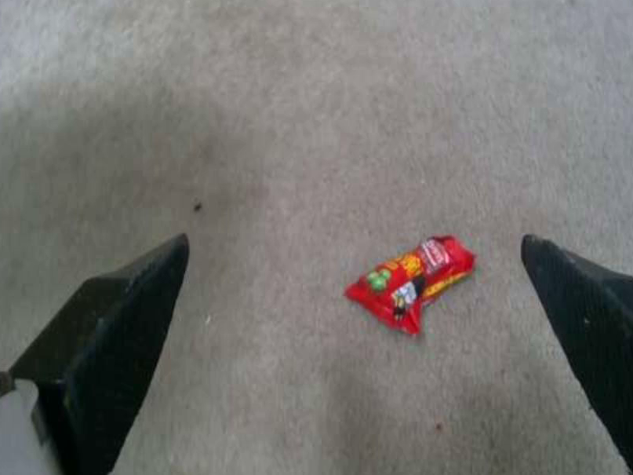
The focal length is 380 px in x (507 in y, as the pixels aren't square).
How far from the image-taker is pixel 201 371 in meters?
0.218

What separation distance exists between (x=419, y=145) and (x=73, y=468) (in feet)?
0.816

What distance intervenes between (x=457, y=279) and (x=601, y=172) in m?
0.114

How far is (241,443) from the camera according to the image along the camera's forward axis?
201 mm

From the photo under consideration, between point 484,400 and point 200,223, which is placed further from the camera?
point 200,223

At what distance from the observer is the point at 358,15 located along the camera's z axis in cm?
34.4

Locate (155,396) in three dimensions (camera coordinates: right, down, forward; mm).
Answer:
(-90, 67, 215)

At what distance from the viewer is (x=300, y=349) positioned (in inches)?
8.72

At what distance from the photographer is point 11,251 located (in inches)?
10.54

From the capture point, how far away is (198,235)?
258 mm

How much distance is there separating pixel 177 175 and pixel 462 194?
20.2 centimetres

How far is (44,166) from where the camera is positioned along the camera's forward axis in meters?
0.299

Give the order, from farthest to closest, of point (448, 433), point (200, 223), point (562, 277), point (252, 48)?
point (252, 48), point (200, 223), point (448, 433), point (562, 277)

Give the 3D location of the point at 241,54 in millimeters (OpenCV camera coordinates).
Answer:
(-66, -121, 337)

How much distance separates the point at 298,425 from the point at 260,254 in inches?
3.31

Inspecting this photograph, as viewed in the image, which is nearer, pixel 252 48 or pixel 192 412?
pixel 192 412

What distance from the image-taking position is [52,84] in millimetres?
339

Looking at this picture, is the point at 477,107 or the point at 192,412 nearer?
the point at 192,412

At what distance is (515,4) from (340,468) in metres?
0.322

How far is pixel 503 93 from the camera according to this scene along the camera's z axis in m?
0.287

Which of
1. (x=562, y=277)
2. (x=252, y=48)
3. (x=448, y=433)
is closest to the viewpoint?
(x=562, y=277)

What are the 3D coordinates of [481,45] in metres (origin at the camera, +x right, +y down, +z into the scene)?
(0.136, -0.119, 0.313)

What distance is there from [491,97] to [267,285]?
19.8 centimetres
